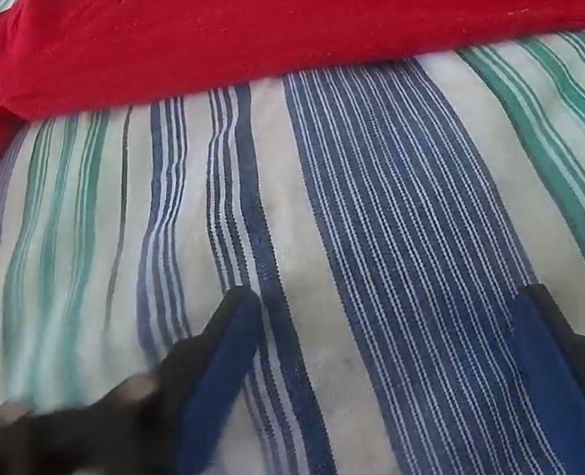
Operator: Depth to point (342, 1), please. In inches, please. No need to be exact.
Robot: Around 7 inches.
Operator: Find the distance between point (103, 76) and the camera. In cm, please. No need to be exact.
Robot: 21 centimeters.
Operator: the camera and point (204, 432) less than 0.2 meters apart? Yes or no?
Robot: yes
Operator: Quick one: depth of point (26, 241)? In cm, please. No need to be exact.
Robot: Somewhere near 17 centimeters.
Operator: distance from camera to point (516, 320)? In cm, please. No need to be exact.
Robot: Point (516, 320) sits about 10 centimeters away.
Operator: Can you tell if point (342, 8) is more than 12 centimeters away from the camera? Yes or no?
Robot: yes
